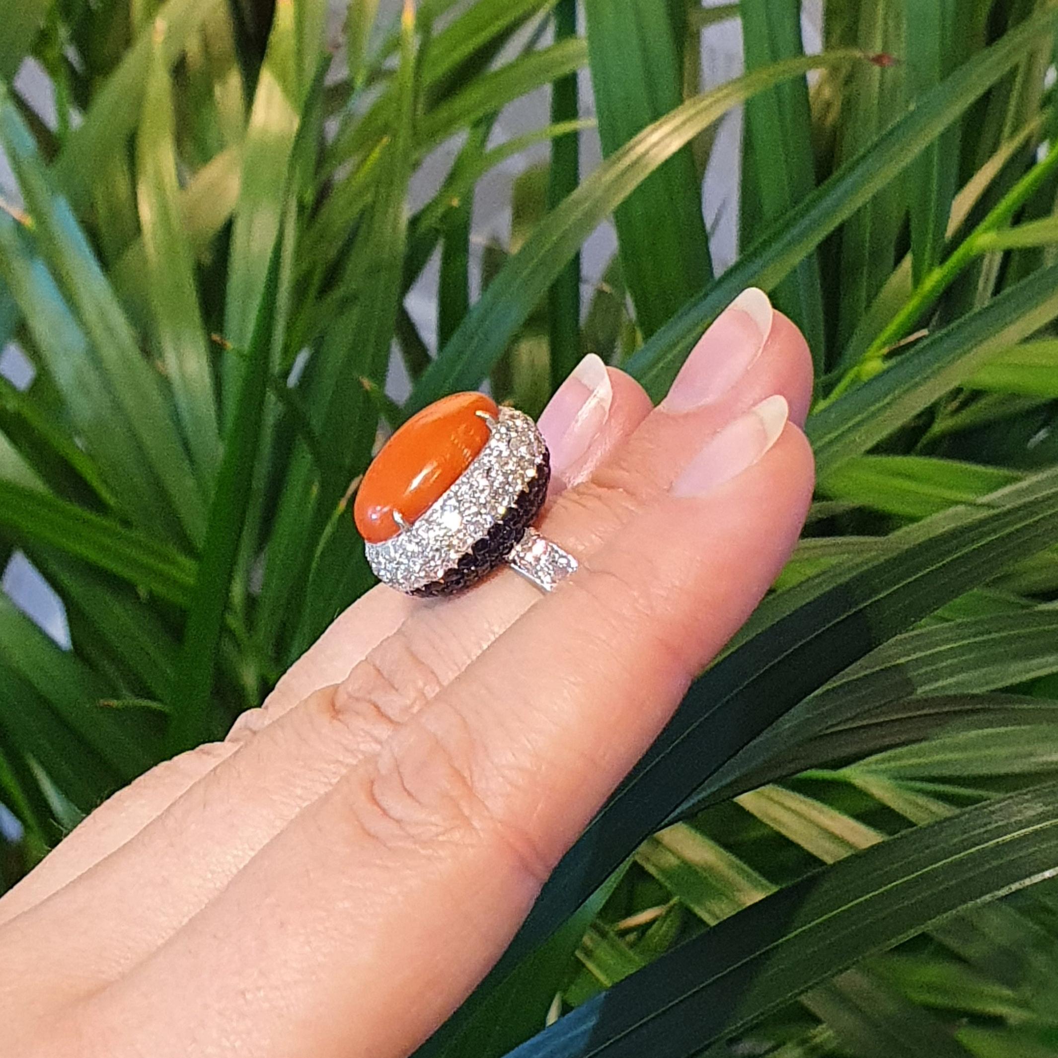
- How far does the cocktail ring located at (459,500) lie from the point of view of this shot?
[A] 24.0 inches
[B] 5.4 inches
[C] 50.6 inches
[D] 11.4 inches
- B
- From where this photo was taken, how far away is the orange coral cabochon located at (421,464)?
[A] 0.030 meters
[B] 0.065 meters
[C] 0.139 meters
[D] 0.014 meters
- C
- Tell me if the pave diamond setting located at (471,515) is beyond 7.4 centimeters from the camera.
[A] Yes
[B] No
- A
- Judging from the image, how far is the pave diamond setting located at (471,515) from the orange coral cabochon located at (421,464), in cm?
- 0.7 centimeters.
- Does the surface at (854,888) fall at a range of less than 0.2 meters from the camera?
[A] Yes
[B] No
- A
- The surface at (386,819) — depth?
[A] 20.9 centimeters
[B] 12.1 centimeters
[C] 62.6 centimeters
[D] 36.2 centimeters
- B
